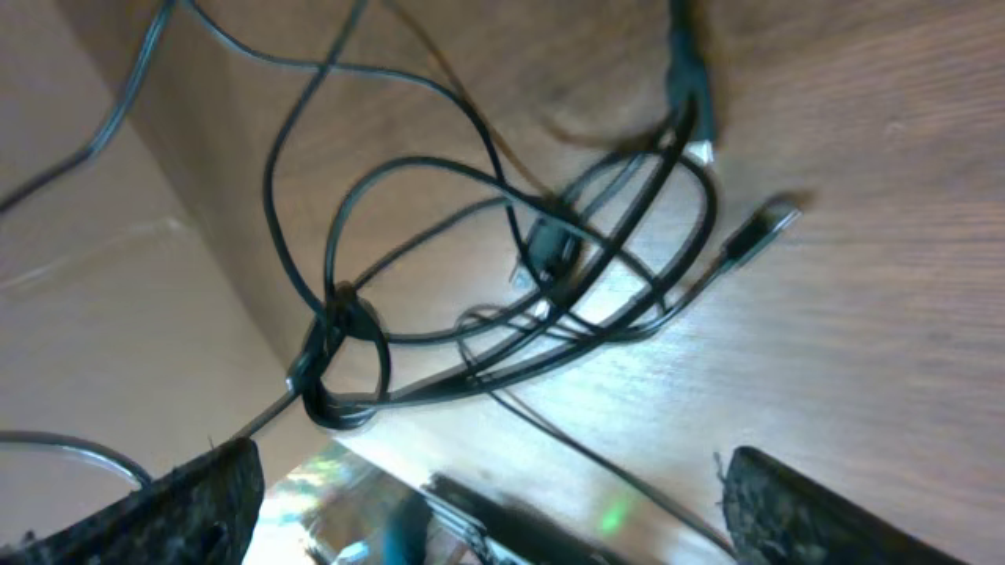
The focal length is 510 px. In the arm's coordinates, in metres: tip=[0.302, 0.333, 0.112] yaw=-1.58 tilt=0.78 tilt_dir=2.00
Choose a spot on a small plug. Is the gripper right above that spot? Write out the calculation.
Small plug: pixel (779, 212)
Where the gripper would land: (752, 203)
Offset right in the image ≈ 0.008 m
Offset up in the image ≈ 0.001 m
Image right, in the arm's axes = (cos(yaw), sin(yaw)) = (cos(-1.58), sin(-1.58)) = (-0.009, -1.000)
Image up, in the arm's axes = (-sin(yaw), cos(yaw)) = (1.000, -0.009)
Move = offset right × image right + offset up × image up = 0.008 × (-0.009, -1.000) + 0.001 × (1.000, -0.009) = (0.001, -0.008) m
Goal = tip + move = (0.302, 0.333) + (0.001, -0.008) = (0.303, 0.325) m
Length of the move = √(0.001² + (-0.008)²) = 0.008 m
Lined up (within 0.02 m)? 0.008 < 0.02, so yes
